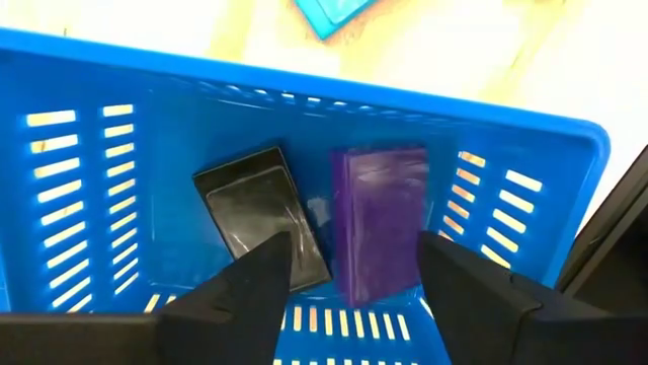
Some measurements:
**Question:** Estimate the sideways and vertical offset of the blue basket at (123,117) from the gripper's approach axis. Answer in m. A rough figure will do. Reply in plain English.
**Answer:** In gripper coordinates, pointing the fingers straight at the blue basket at (123,117) calls for a shift of 0.08 metres to the left and 0.04 metres up.

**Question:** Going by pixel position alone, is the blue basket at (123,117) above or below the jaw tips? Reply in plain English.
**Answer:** The blue basket at (123,117) appears above the jaw tips in the image.

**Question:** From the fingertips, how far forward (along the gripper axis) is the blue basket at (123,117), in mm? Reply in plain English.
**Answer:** Counting only the direction the gripper points, the blue basket at (123,117) is ahead of the jaw tips by 16 millimetres.

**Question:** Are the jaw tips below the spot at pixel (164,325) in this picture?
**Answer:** No.

